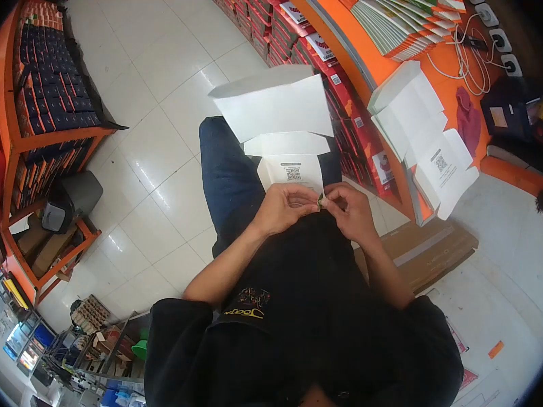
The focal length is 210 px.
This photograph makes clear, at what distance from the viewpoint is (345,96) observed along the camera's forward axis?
435 millimetres

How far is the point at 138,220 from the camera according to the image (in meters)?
1.242

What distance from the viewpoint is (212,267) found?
0.359 meters

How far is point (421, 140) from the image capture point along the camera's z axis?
1.077 ft

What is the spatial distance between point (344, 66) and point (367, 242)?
33.5 cm

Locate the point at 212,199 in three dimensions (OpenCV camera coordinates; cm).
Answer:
(-15.2, -1.1, 52.4)

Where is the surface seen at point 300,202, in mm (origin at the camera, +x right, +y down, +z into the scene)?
(59, -2, 417)

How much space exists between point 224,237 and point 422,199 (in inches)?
18.76

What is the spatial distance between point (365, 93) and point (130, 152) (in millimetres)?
1297

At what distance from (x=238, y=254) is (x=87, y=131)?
113.4cm

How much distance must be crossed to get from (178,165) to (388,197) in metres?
1.069

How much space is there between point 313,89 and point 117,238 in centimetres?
166.8

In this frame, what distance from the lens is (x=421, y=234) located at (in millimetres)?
1156

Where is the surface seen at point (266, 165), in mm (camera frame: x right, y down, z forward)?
(-9, -76, 413)

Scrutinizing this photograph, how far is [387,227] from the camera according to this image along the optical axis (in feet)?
4.432

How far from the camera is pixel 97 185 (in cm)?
110.7

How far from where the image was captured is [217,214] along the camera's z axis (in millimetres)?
513

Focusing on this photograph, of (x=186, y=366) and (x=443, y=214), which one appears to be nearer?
(x=186, y=366)

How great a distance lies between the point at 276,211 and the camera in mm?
363

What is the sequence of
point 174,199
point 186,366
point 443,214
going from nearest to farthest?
point 186,366 → point 443,214 → point 174,199

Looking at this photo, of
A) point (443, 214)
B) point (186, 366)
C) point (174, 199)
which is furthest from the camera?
point (174, 199)

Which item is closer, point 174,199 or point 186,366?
point 186,366
